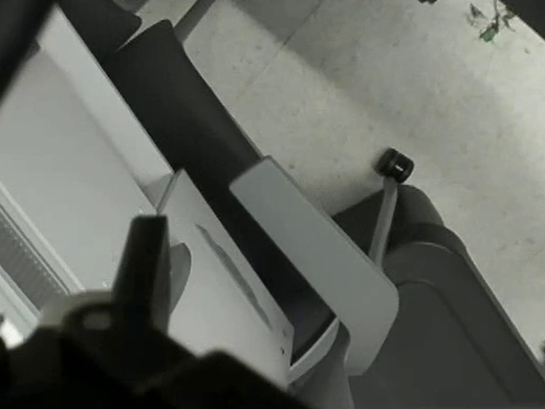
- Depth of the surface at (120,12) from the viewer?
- Approximately 34.7 inches.
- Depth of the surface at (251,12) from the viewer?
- Approximately 52.5 inches.
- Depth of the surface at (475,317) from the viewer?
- Approximately 47.6 inches.
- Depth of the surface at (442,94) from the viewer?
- Approximately 53.7 inches.
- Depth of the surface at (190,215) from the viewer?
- Approximately 33.3 inches.
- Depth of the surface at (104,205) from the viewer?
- Approximately 27.6 inches.
